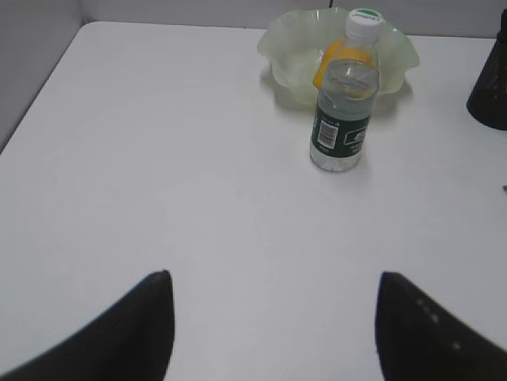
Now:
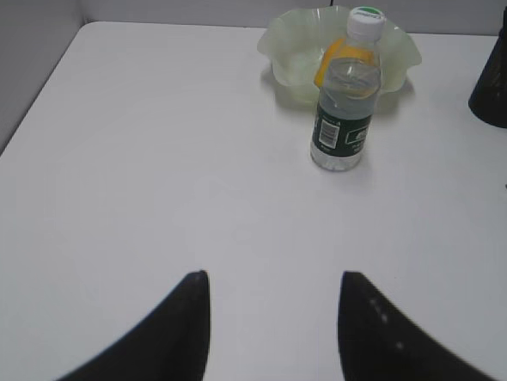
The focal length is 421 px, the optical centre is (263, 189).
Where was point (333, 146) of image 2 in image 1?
[332, 147]
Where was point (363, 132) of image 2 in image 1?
[362, 133]
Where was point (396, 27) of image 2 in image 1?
[395, 29]
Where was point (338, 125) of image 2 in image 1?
[336, 125]
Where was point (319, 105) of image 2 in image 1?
[318, 106]
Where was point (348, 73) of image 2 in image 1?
[347, 74]
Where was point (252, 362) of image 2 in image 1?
[250, 360]
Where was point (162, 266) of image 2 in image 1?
[161, 264]
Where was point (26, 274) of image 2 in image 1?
[25, 272]
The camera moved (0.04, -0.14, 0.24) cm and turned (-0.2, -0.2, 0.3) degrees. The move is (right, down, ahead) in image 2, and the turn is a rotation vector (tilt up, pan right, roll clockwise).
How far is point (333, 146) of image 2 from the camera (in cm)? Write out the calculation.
Match in image 1: (332, 147)
Lens distortion: small
With the camera's turn undone = (332, 147) rotated by (0.2, 0.2, -0.3) degrees = (333, 145)
Disparity in y = 145 - 146 = -1 px, too small to triangulate
Estimated depth ≈ 45.2 cm
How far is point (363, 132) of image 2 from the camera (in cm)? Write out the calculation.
Match in image 1: (362, 133)
Lens distortion: small
With the camera's turn undone = (362, 133) rotated by (0.2, 0.2, -0.3) degrees = (363, 131)
Disparity in y = 131 - 132 = -1 px, too small to triangulate
Estimated depth ≈ 44.9 cm
